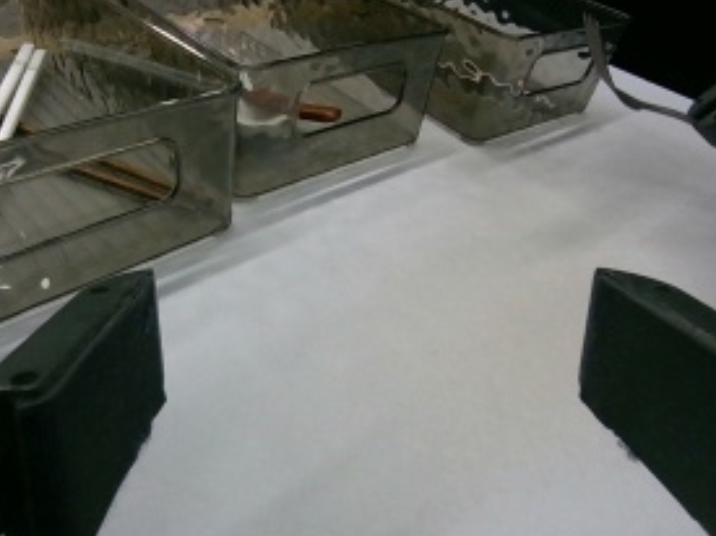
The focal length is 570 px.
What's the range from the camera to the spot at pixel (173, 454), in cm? 19.0 centimetres
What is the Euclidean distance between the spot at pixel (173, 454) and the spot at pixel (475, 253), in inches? 7.3 inches
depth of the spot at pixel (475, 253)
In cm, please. 30.6 centimetres
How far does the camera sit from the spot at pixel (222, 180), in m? 0.261 metres
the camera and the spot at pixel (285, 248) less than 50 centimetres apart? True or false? true
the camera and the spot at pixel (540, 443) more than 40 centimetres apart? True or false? false
